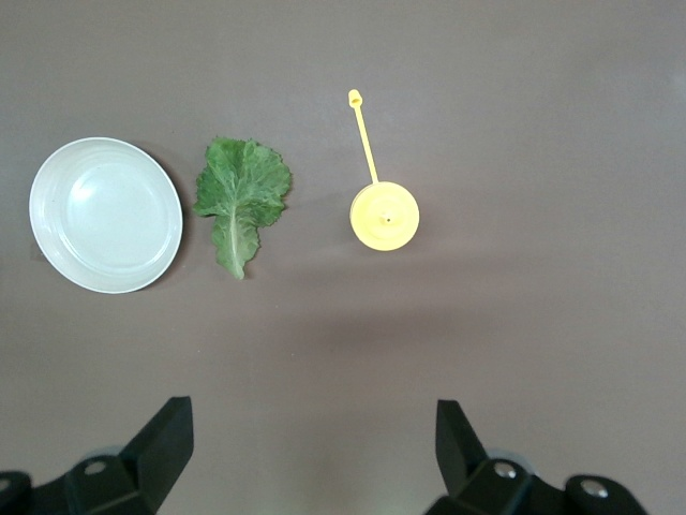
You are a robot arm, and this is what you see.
[request] left or right for the lettuce leaf
[reply] Left.
[request] How far ahead, along the approach direction, is the lettuce leaf from the gripper fingers?
[reply] 37.3 cm.
[request] Should the arm shift up or down, in the image from its camera, to be aimed at the lettuce leaf?
[reply] Up.
